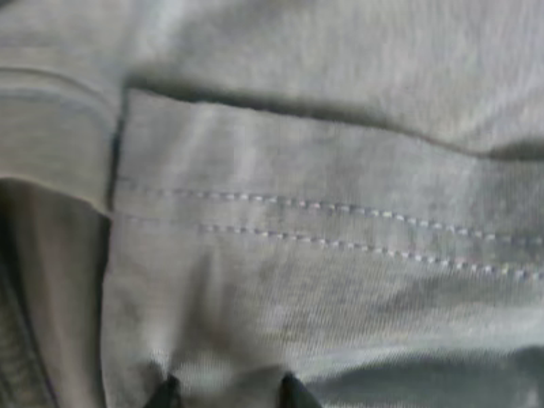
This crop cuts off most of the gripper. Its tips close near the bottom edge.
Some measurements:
What's the offset between my fingertips and the blue fabric @ column 370, row 259, per axis of my own frame? A rough figure will do.

I'd say 30 millimetres to the right, 28 millimetres up and 13 millimetres forward.

